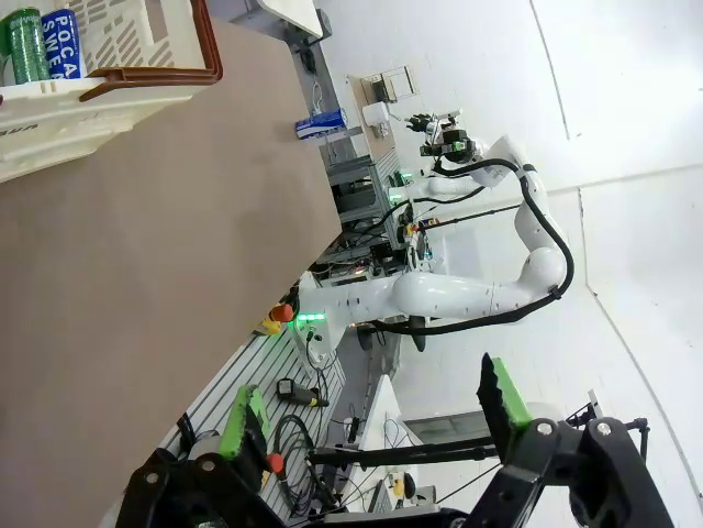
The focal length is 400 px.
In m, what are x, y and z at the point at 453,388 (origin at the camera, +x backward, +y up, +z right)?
(-3.634, -1.137, 0.949)

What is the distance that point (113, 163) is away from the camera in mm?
419

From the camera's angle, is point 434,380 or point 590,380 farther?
point 434,380

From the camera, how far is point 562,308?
395.4cm

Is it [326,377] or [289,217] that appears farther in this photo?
[326,377]

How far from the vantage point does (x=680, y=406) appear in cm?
218.3

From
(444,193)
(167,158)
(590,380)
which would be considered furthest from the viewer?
(590,380)

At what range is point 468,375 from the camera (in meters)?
3.710

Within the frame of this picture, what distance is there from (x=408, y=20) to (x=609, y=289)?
3.582m

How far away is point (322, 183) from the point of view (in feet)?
3.622

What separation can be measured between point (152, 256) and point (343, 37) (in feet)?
13.220

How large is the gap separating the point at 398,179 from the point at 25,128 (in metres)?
2.774

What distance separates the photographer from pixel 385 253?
9.936 ft

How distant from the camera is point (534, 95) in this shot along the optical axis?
10.982ft

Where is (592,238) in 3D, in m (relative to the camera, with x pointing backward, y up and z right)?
(-3.810, 0.350, 2.604)

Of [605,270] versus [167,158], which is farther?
[605,270]

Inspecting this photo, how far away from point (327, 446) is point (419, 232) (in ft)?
7.198

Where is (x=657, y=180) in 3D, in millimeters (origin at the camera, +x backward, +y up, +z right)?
(-3229, 932, 3166)

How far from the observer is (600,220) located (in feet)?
12.097

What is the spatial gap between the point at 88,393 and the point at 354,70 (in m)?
4.165

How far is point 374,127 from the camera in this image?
100.85 inches

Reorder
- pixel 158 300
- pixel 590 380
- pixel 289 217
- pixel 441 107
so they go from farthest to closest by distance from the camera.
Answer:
pixel 441 107, pixel 590 380, pixel 289 217, pixel 158 300

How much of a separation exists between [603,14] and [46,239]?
433.2cm
